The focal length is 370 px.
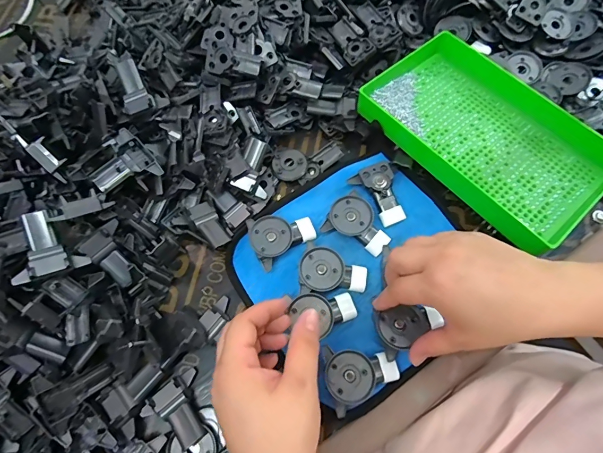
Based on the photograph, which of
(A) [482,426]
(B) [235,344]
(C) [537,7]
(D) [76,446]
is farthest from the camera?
(C) [537,7]

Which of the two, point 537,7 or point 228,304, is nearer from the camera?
point 228,304

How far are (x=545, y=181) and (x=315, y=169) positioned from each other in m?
0.241

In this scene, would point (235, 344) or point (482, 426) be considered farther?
point (482, 426)

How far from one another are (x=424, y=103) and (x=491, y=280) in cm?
24.6

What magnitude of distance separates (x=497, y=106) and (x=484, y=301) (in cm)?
27.4

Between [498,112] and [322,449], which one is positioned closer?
[322,449]

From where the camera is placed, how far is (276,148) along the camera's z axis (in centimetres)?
42.8

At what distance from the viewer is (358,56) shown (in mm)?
425

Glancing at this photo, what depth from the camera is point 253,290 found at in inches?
14.65

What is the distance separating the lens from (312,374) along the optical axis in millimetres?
234

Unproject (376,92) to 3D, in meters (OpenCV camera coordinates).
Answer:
(0.084, -0.150, 0.415)

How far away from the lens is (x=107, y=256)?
35.0cm

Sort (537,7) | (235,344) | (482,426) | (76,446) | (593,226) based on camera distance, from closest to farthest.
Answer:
(235,344) < (482,426) < (76,446) < (593,226) < (537,7)

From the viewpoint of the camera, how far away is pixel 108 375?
34.3cm

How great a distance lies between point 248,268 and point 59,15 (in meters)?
0.486

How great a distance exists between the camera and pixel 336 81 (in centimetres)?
44.7

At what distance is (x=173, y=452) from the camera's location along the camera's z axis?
320 mm

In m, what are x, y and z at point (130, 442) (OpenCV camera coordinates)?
(-0.151, 0.191, 0.327)

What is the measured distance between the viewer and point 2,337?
0.973 feet

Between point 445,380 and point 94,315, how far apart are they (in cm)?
32.3

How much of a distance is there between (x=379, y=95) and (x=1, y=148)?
39.9 cm

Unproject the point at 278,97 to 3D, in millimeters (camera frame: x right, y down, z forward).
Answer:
(-26, -149, 426)
